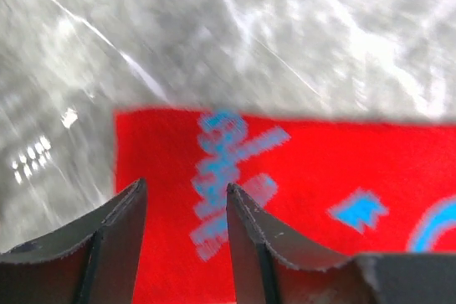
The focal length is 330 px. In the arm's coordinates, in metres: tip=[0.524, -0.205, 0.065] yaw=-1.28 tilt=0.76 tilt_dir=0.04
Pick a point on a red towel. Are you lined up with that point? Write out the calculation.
Red towel: at (361, 187)
Where the gripper would land if lowered straight down: (172, 170)
Offset right in the picture ≈ 0.127 m
Offset up in the picture ≈ -0.016 m
Picture right, in the arm's axes = (cos(yaw), sin(yaw)) = (cos(-1.28), sin(-1.28)) = (0.287, -0.958)
Picture up, in the arm's axes = (-sin(yaw), cos(yaw)) = (0.958, 0.287)
Move = offset right · picture right + offset up · picture up = 0.127 · (0.287, -0.958) + (-0.016) · (0.958, 0.287) = (0.021, -0.126) m
Target = tip + move = (0.524, -0.205) + (0.021, -0.126) = (0.545, -0.331) m
Distance to move = √(0.021² + (-0.126)²) = 0.128 m
Lined up (within 0.02 m)? 0.128 ≥ 0.02, so no
